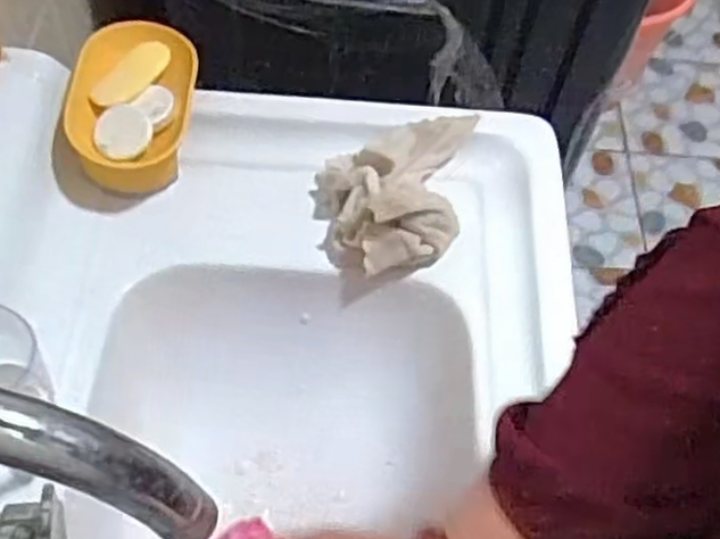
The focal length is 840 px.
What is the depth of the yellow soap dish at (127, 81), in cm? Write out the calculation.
Endpoints: (129, 21), (129, 197)
Real size ≈ 14.7 cm
Apparent size = 197 - 21 = 176 px
Depth = focal length × real size / apparent size = 840 × 14.7 / 176 = 70.2 cm
